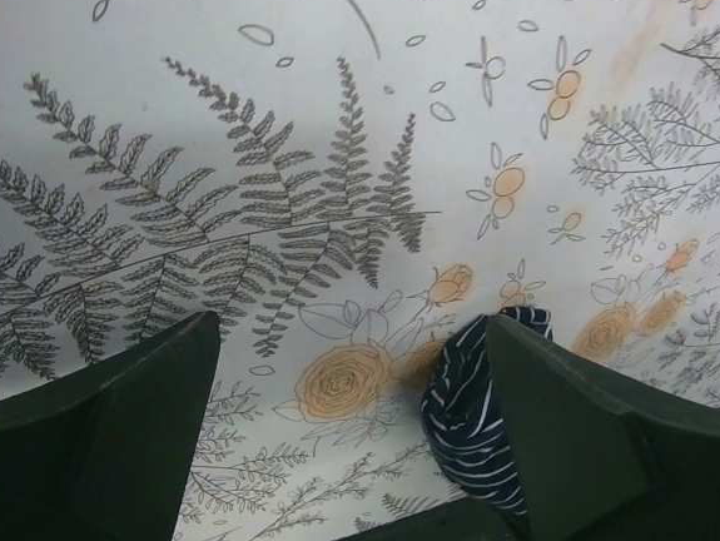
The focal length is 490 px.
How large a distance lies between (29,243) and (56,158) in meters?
0.02

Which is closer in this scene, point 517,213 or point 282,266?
point 282,266

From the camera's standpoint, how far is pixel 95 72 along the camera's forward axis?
0.355ft

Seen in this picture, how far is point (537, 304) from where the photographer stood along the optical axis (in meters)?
0.22

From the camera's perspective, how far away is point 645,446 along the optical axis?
0.224 ft

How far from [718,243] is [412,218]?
0.627ft

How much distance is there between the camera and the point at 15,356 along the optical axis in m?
0.14

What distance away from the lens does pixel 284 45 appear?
0.12 meters

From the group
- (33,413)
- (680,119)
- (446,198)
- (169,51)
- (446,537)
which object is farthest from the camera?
(446,537)

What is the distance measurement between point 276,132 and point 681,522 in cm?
11.7

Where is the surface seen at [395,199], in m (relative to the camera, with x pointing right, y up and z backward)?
(0.011, 0.023, -0.159)

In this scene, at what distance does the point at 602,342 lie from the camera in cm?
25.9

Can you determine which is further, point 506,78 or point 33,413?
point 506,78

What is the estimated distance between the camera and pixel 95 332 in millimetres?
141

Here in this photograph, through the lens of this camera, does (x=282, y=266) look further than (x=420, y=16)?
Yes

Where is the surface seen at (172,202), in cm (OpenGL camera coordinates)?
(-5.0, 1.8, -13.0)

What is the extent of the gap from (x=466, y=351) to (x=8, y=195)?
16.0cm

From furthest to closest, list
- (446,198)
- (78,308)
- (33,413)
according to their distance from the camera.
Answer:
1. (446,198)
2. (78,308)
3. (33,413)

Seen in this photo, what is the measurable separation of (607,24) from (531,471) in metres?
0.14

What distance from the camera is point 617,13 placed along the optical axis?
15.6 cm

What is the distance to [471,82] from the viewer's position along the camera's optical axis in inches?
5.82

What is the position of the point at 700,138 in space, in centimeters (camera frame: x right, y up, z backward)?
(14.3, 5.6, -20.5)

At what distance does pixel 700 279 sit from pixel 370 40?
239mm
